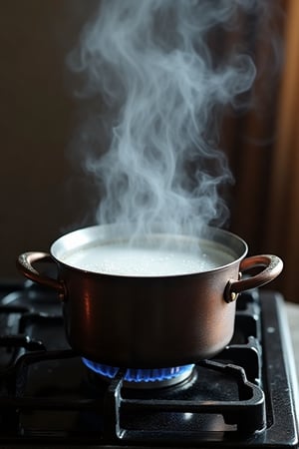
Sanity check: how long is the stove burner really? Report lengths in m. Answer in JSON.
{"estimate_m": 0.109}
How long is the pot rim in reality? Report lengths in m. Answer in JSON.
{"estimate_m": 0.217}
longest dimension the copper pot
Report lengths in m. Answer in JSON.
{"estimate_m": 0.242}
Measure the copper pot at (149, 303) to the pot's left handle at (35, 274), straight line. Report lengths in m. Answer in JSON.
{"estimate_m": 0.133}
